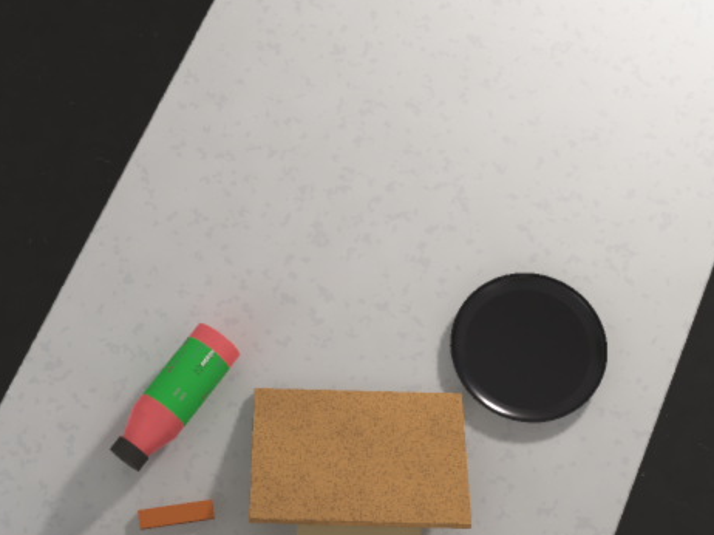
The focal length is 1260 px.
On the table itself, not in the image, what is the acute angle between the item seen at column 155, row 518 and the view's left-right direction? 10°.
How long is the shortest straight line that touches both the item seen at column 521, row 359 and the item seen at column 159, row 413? 18cm.
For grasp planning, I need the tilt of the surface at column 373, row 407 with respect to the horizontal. 19°.
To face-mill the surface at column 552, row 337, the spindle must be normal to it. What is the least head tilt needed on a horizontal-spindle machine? 90°.
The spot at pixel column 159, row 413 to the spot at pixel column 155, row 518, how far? 9cm.
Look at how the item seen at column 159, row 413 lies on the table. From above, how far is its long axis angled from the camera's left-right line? 55°.
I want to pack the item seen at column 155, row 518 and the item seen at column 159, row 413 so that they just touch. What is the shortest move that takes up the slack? 3cm.
